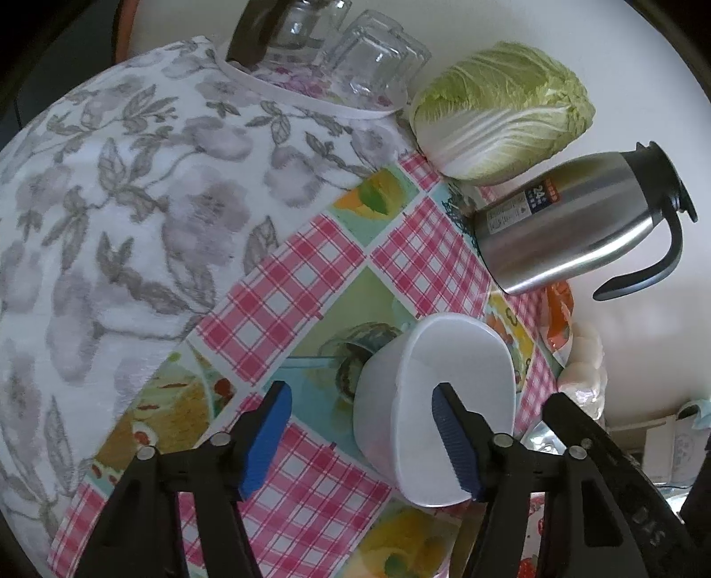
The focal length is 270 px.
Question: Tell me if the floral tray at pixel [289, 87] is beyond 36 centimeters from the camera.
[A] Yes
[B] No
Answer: [B] No

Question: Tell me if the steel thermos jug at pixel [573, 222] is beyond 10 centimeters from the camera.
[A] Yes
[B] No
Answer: [A] Yes

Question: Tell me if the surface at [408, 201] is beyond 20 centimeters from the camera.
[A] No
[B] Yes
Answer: [B] Yes

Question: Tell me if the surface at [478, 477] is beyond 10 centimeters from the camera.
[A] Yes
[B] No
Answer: [B] No

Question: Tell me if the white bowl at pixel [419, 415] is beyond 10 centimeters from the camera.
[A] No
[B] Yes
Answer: [B] Yes

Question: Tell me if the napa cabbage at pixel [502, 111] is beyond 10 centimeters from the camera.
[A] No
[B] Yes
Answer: [B] Yes

